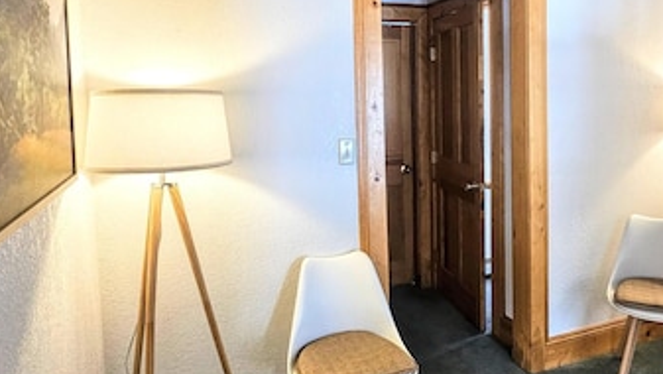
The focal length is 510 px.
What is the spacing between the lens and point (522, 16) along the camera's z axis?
2.31 metres

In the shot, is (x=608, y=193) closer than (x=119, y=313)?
No

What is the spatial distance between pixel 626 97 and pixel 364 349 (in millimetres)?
1841

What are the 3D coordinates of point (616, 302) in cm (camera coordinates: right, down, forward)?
(133, 54, 228)

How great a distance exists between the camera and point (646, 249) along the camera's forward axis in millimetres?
2425

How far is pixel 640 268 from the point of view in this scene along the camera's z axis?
245cm

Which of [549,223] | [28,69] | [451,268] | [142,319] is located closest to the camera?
[28,69]

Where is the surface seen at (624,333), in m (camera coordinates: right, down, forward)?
(1.58, 0.79, 2.65)

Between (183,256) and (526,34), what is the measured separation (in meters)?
1.79

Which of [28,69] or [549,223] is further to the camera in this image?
[549,223]

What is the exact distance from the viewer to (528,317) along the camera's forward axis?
2572 millimetres

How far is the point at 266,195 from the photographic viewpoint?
2.13m

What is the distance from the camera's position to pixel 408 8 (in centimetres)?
340

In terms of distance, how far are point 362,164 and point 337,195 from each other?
170mm

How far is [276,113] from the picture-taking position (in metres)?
2.09

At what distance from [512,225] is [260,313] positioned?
1341mm

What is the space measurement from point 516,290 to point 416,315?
854 millimetres

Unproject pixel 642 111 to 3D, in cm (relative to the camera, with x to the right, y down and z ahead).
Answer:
(168, -40, 250)

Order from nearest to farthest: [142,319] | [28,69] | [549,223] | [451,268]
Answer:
[28,69], [142,319], [549,223], [451,268]

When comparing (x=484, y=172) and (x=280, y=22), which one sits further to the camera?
(x=484, y=172)

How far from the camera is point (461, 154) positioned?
308 centimetres

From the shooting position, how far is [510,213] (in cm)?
266

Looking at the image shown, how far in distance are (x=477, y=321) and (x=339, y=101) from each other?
1717mm
